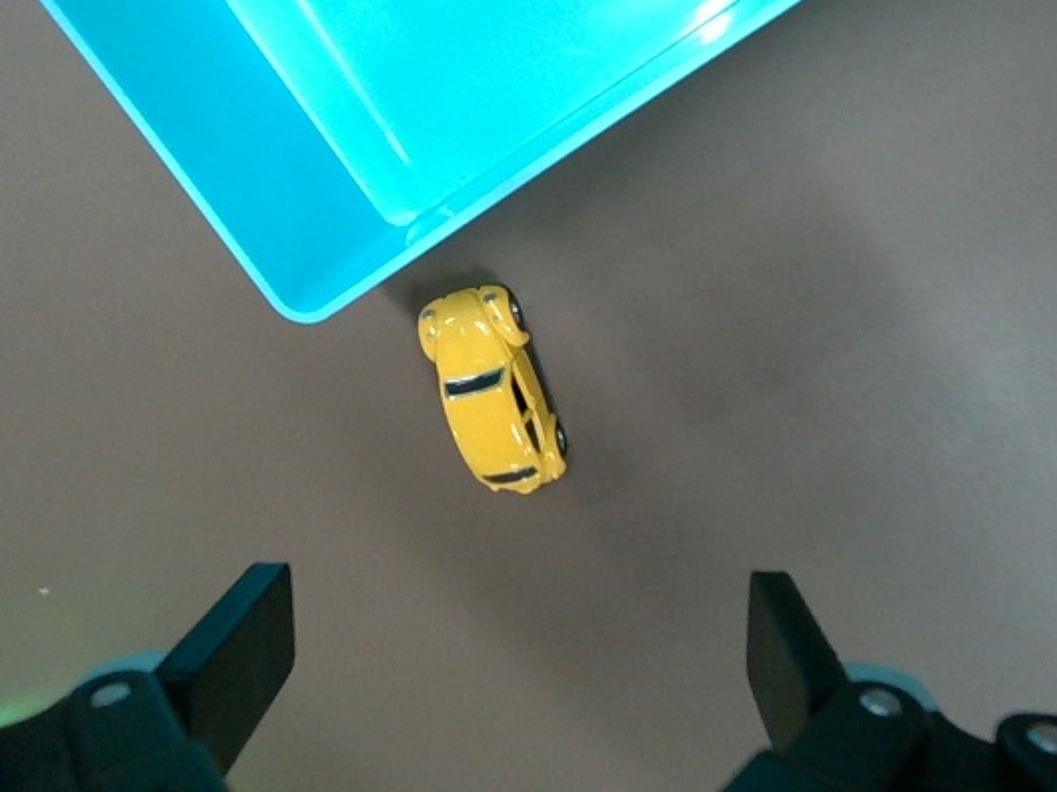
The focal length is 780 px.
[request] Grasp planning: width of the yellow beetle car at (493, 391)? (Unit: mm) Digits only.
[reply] 47
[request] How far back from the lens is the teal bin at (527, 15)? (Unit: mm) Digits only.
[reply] 331
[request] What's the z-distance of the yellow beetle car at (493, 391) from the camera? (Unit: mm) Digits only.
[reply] 358
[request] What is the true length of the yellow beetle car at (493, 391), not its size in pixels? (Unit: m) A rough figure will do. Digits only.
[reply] 0.11
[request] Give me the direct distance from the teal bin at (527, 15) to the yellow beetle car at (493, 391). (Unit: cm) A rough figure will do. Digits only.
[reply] 17
